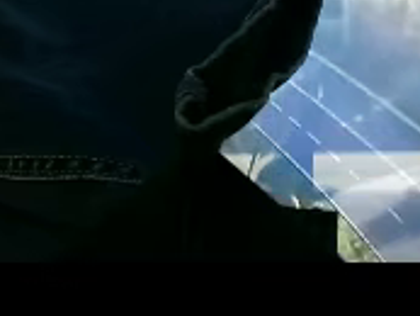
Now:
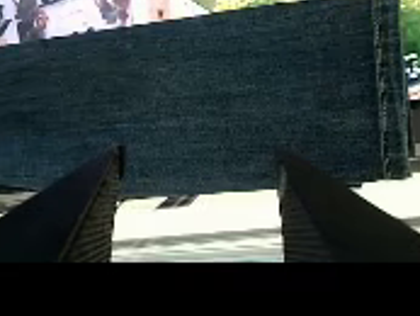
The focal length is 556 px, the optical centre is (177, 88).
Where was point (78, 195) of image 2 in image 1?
on the gripper
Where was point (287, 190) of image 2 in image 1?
on the gripper
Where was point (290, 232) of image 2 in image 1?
on the gripper
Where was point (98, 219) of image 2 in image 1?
on the gripper
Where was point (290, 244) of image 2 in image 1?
on the gripper
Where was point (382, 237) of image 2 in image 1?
on the gripper
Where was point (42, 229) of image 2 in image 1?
on the gripper
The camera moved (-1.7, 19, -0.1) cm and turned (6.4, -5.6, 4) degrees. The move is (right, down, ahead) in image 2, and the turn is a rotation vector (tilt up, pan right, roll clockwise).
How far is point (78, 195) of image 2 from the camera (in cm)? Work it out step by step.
In image 1: it moves with the camera, so can't triangulate
Estimated depth ≈ 12.8 cm
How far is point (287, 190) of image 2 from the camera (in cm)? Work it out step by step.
In image 1: it moves with the camera, so can't triangulate
Estimated depth ≈ 14.7 cm
